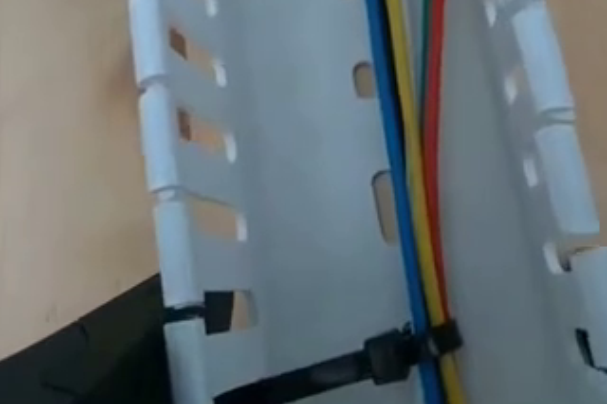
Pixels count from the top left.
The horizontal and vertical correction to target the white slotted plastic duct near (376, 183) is 0.7 centimetres to the left and 1.3 centimetres up.
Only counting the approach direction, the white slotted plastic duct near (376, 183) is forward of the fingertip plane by 1.2 centimetres.
